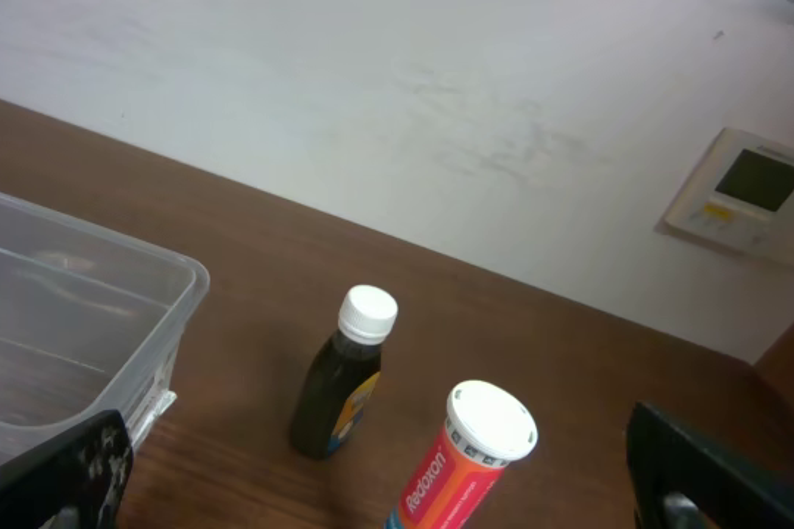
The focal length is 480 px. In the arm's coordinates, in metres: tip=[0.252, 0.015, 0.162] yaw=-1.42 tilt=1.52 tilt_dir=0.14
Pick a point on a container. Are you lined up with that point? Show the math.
Container: at (44, 303)
Spot straight below the gripper: below the image
Gap right in the image ≈ -0.155 m
Gap up in the image ≈ 0.167 m
Image right, in the arm's axes = (cos(yaw), sin(yaw)) = (cos(-1.42), sin(-1.42)) = (0.150, -0.989)
Image up, in the arm's axes = (-sin(yaw), cos(yaw)) = (0.989, 0.150)
Move = gap right × image right + gap up × image up = -0.155 × (0.150, -0.989) + 0.167 × (0.989, 0.150) = (0.142, 0.178) m
Goal = tip + move = (0.252, 0.015) + (0.142, 0.178) = (0.394, 0.193) m
Distance to move = √(0.142² + 0.178²) = 0.228 m
Lined up (within 0.02 m)? 0.228 ≥ 0.02, so no
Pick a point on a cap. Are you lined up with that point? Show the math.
Cap: at (368, 309)
Spot straight below the gripper: below the image
Gap right in the image ≈ 0.025 m
Gap up in the image ≈ 0.148 m
Image right, in the arm's axes = (cos(yaw), sin(yaw)) = (cos(-1.42), sin(-1.42)) = (0.150, -0.989)
Image up, in the arm's axes = (-sin(yaw), cos(yaw)) = (0.989, 0.150)
Move = gap right × image right + gap up × image up = 0.025 × (0.150, -0.989) + 0.148 × (0.989, 0.150) = (0.150, -0.003) m
Goal = tip + move = (0.252, 0.015) + (0.150, -0.003) = (0.402, 0.012) m
Distance to move = √(0.150² + (-0.003)²) = 0.150 m
Lined up (within 0.02 m)? 0.150 ≥ 0.02, so no
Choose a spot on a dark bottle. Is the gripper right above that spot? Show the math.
Dark bottle: at (341, 379)
Spot straight below the gripper: below the image
Gap right in the image ≈ 0.023 m
Gap up in the image ≈ 0.139 m
Image right, in the arm's axes = (cos(yaw), sin(yaw)) = (cos(-1.42), sin(-1.42)) = (0.150, -0.989)
Image up, in the arm's axes = (-sin(yaw), cos(yaw)) = (0.989, 0.150)
Move = gap right × image right + gap up × image up = 0.023 × (0.150, -0.989) + 0.139 × (0.989, 0.150) = (0.141, -0.002) m
Goal = tip + move = (0.252, 0.015) + (0.141, -0.002) = (0.393, 0.013) m
Distance to move = √(0.141² + (-0.002)²) = 0.141 m
Lined up (within 0.02 m)? 0.141 ≥ 0.02, so no
